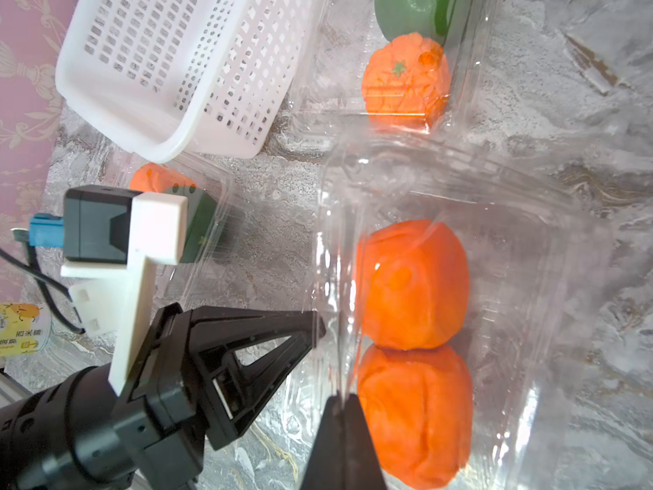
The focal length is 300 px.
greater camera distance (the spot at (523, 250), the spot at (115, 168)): spot at (115, 168)
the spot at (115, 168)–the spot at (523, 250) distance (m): 0.535
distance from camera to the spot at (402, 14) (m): 0.203
